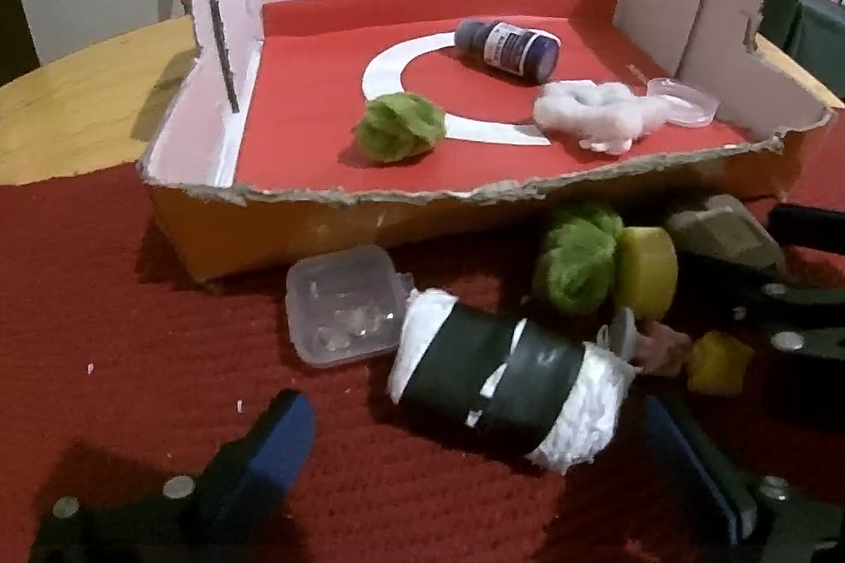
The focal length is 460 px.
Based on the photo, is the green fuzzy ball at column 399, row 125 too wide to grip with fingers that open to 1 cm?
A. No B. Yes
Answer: B
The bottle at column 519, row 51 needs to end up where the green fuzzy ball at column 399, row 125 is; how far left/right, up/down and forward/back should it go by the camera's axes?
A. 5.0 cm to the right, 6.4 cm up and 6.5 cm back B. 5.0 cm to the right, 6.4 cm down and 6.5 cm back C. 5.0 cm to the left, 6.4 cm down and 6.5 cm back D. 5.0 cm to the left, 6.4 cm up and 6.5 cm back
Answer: C
